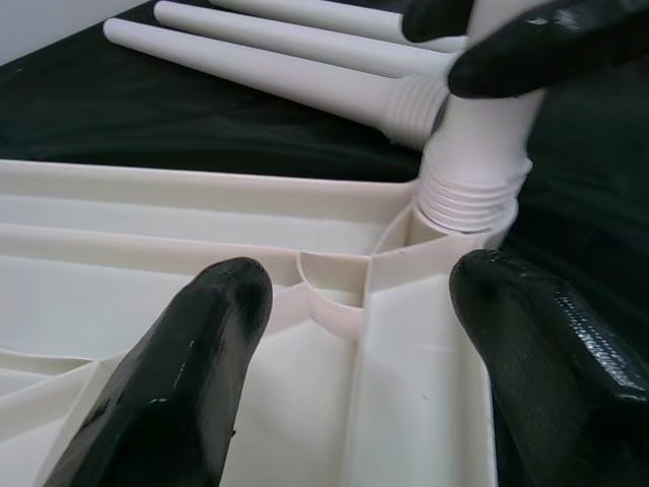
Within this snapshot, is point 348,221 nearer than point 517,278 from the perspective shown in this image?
No

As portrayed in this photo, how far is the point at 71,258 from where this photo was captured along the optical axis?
21.8 centimetres

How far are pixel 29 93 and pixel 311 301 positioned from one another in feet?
1.206

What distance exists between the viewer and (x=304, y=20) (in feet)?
1.294

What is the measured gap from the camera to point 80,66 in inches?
15.81

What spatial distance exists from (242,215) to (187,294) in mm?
159

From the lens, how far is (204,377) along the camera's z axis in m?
0.061

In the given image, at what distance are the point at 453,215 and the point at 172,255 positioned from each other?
138 mm

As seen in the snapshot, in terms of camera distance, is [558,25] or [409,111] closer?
[558,25]

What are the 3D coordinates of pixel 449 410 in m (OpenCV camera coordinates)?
(0.043, 0.061, 0.148)

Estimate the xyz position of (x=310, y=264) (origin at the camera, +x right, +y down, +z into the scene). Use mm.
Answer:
(-9, 11, 195)

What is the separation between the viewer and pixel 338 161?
0.838 ft

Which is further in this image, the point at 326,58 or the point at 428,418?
the point at 326,58

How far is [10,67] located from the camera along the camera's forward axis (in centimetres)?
39.0

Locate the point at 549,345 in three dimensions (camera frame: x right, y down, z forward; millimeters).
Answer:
(34, 17, 65)

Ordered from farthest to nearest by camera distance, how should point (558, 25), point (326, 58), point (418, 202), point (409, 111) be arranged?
point (326, 58) > point (409, 111) > point (418, 202) > point (558, 25)

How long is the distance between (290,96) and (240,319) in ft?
0.846

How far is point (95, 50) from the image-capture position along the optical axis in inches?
16.56

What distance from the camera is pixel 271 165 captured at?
0.266 meters

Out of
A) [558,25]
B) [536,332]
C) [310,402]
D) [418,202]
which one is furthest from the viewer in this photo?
[418,202]

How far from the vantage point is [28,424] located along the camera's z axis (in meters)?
0.148

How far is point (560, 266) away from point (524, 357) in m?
0.146
